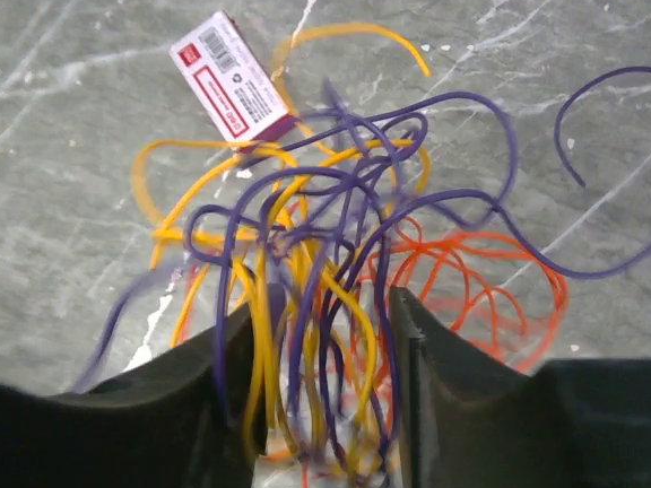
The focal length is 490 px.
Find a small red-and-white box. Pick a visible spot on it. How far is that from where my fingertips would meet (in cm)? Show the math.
Where the fingertips would meet: at (335, 299), depth ~ 14.9 cm
Small red-and-white box: at (214, 59), depth ~ 26.2 cm
Forward = object depth - fingertip depth = 26.2 - 14.9 = 11.3 cm
Right of the fingertips ~ -7.0 cm
Down from the fingertips ~ -11.4 cm
Total distance = sqrt(forward**2 + right**2 + down**2) = sqrt(11.3**2 + (-7.0)**2 + (-11.4)**2) = 17.5 cm
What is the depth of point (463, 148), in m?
0.265
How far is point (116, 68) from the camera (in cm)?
28.4
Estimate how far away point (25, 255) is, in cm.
28.7
